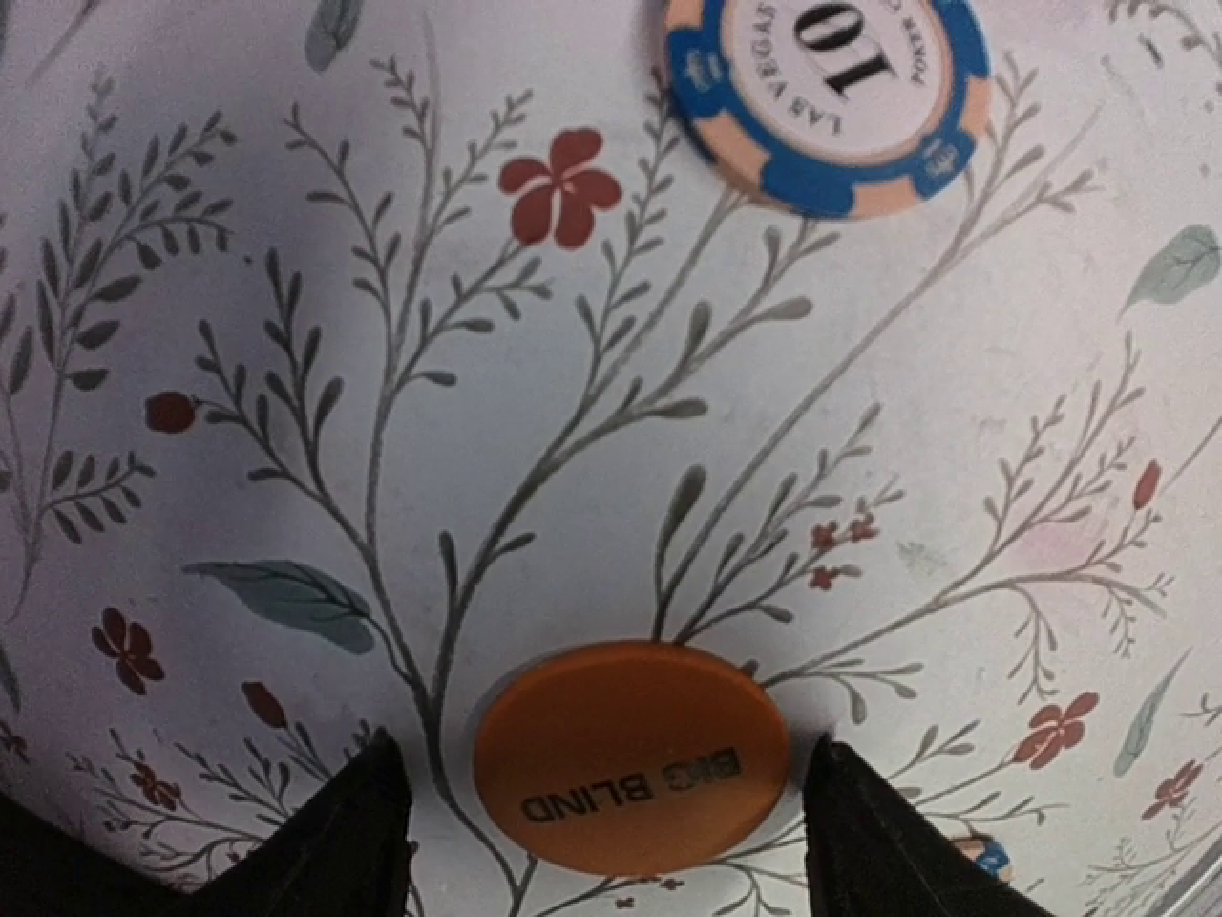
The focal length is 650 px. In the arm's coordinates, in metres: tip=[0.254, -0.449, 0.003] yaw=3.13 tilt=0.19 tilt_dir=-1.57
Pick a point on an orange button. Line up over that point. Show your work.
Orange button: at (634, 759)
Spot straight below the gripper: (607, 778)
Offset right in the picture ~ 0.004 m
Offset up in the picture ~ 0.006 m
Picture right, in the arm's axes = (cos(yaw), sin(yaw)) = (cos(3.13), sin(3.13)) = (-1.000, 0.012)
Picture up, in the arm's axes = (-sin(yaw), cos(yaw)) = (-0.012, -1.000)
Move = offset right * picture right + offset up * picture up = 0.004 * (-1.000, 0.012) + 0.006 * (-0.012, -1.000) = (-0.004, -0.006) m
New position = tip + move = (0.254, -0.449) + (-0.004, -0.006) = (0.250, -0.455) m
Distance to move = sqrt((-0.004)**2 + (-0.006)**2) = 0.007 m
Lined up before moving (within 0.02 m)? 0.007 < 0.02, so yes
